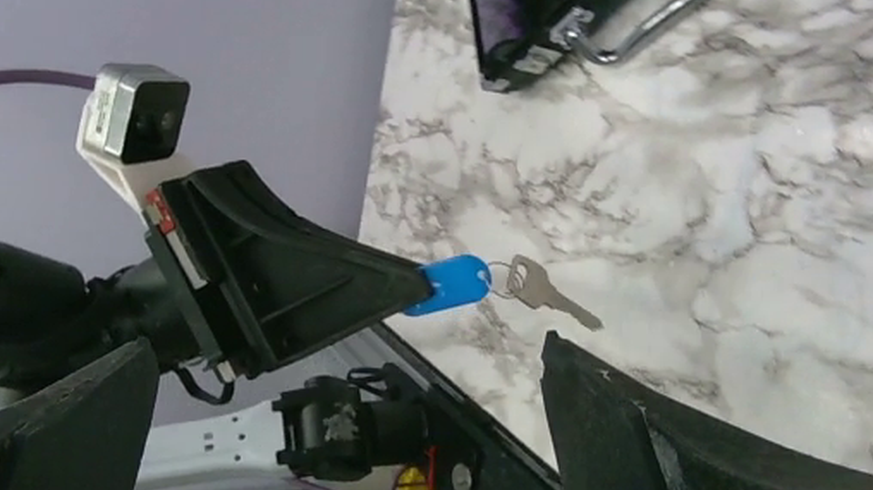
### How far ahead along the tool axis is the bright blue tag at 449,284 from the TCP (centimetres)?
10.3cm

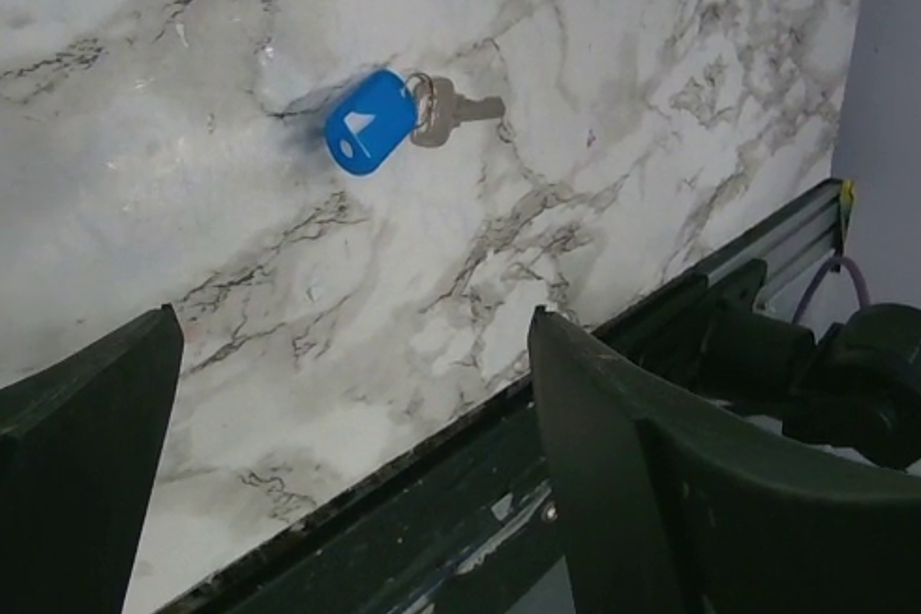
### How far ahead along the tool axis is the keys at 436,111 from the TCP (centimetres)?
12.2cm

